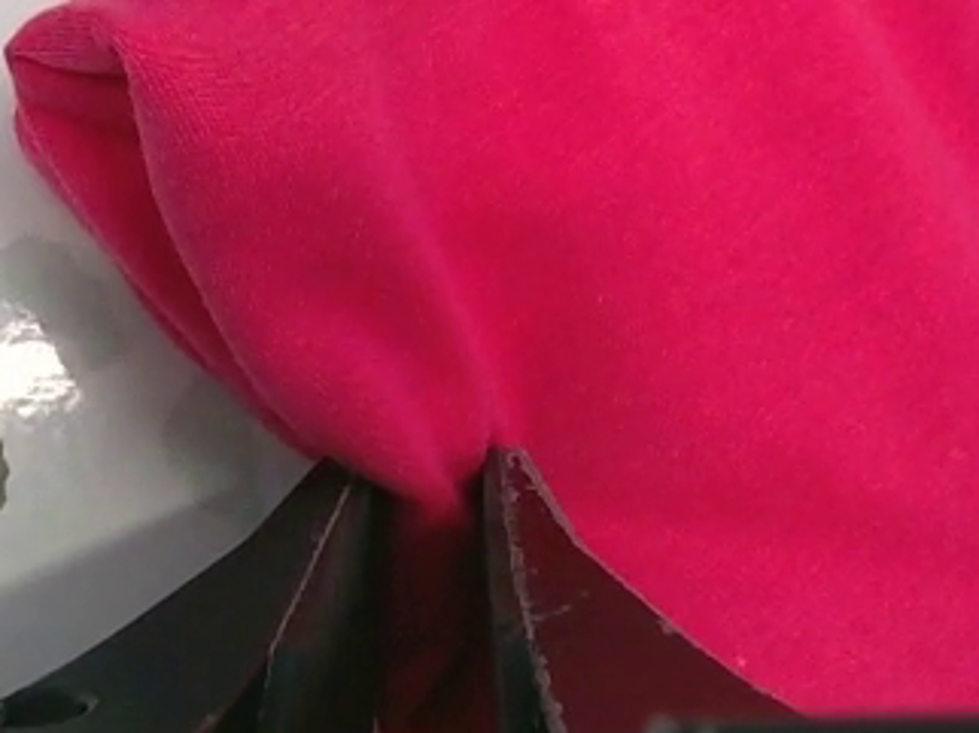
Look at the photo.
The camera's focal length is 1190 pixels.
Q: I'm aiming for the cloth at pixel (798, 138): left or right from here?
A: right
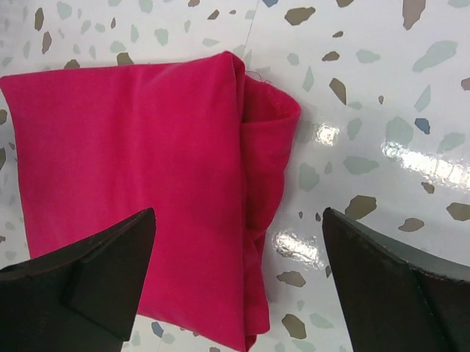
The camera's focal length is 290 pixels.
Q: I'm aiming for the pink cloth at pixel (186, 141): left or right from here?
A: left
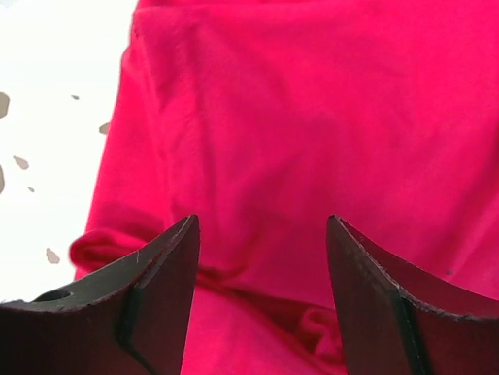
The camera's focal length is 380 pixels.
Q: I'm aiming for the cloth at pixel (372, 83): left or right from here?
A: right
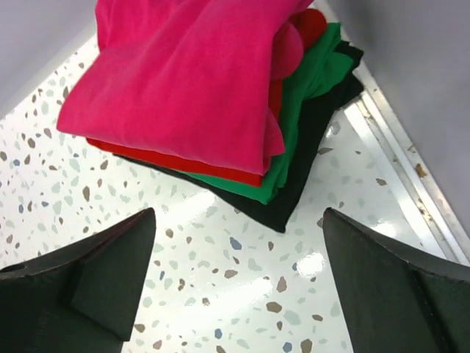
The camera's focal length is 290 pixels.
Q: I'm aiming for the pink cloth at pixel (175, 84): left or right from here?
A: left
